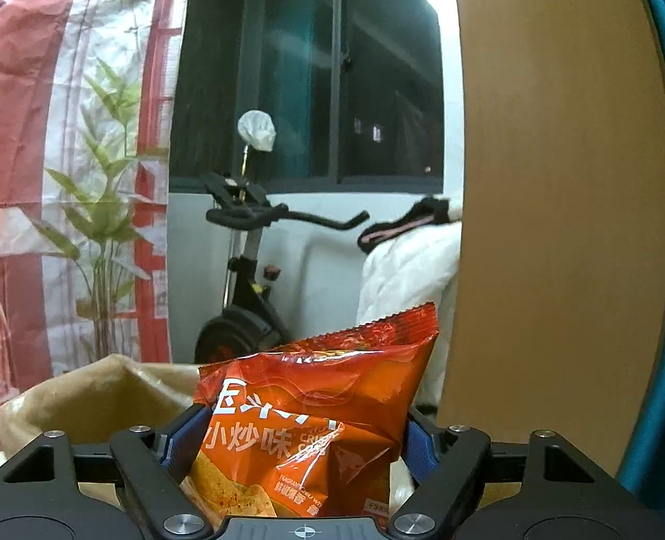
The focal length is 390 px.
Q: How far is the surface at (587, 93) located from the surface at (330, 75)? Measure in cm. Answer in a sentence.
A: Taking depth into account, the surface at (587, 93) and the surface at (330, 75) are 140.0 cm apart.
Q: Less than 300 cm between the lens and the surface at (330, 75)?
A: Yes
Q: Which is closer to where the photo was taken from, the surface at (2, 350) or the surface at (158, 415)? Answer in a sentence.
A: Comparing the surface at (2, 350) with the surface at (158, 415), the nearer to the camera is the surface at (158, 415).
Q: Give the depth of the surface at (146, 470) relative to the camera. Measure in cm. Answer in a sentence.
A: Relative to the camera, the surface at (146, 470) sits at a depth of 6.4 cm.
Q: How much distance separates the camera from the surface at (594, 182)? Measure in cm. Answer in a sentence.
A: The z-distance from the camera to the surface at (594, 182) is 40.7 cm.
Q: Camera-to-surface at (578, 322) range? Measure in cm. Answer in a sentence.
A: Seen from the camera, the surface at (578, 322) lies at a depth of 43.0 cm.
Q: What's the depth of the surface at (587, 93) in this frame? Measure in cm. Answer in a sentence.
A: The surface at (587, 93) has a depth from the camera of 39.6 cm.
